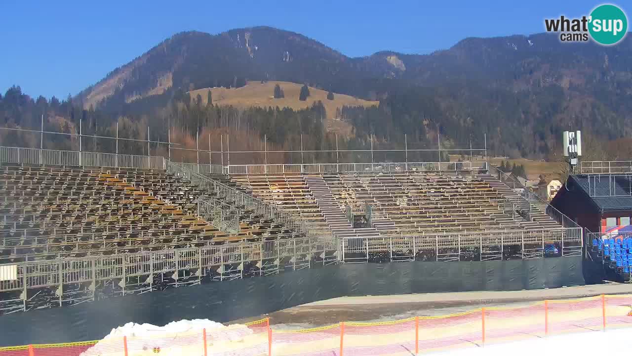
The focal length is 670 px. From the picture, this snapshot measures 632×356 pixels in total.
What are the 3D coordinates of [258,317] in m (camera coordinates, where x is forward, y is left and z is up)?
(23.95, 2.05, -4.98)

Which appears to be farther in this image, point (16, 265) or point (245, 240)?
point (245, 240)

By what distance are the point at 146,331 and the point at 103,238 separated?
7.52m

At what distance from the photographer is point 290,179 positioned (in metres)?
41.2

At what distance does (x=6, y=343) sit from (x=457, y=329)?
12.2m

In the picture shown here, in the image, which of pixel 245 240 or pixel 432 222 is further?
pixel 432 222

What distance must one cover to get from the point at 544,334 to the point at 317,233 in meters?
15.2

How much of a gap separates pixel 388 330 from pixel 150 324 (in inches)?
272

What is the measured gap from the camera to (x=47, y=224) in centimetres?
2359

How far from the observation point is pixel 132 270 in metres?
20.9

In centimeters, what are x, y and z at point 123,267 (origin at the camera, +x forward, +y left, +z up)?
(1966, 565, -263)

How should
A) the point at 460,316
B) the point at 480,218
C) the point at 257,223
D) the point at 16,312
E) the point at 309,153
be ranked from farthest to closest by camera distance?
the point at 309,153 → the point at 480,218 → the point at 257,223 → the point at 460,316 → the point at 16,312

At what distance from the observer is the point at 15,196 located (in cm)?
2492

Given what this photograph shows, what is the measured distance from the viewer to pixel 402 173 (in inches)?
1713

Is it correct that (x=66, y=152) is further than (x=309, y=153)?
No

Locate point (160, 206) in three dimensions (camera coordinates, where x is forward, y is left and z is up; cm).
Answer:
(2928, 678, -124)

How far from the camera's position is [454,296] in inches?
1145

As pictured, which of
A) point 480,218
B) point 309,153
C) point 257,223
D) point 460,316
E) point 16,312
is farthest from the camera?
point 309,153

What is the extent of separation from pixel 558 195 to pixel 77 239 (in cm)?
3122

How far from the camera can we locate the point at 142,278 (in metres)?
22.5

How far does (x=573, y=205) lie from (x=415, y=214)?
36.1 feet

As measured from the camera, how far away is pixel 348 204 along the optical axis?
38781 mm

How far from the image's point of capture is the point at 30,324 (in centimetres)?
1648
